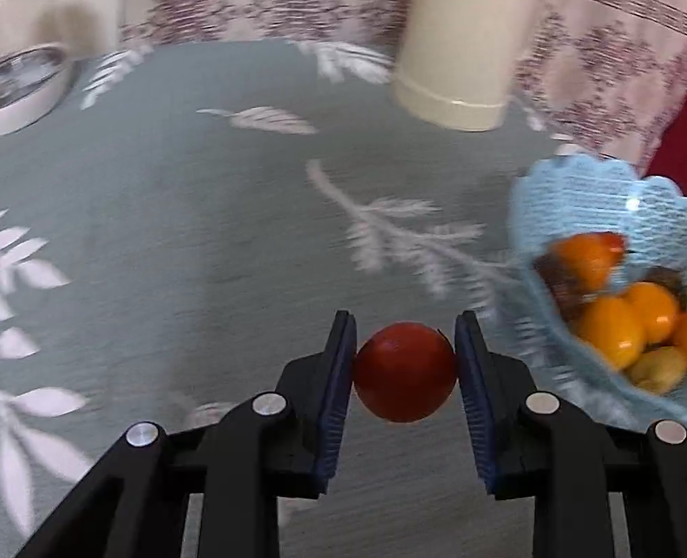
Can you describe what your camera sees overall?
A black gripper holds a small, round red fruit over a grey-green cloth with a pale leaf pattern. To the right is a light blue basket with orange, yellowish and dark fruits in it. A cream-coloured container stands at the top, with patterned fabric behind it.
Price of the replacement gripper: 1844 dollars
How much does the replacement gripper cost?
1844 dollars
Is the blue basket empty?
No, it isn't.
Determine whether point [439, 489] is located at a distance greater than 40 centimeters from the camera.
No.
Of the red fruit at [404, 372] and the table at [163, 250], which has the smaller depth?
The red fruit sits closer.
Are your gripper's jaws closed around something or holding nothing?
The jaws are closed around a round red fruit that looks like a tomato.
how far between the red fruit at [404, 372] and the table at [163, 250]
Best guess: 18.8 centimeters.
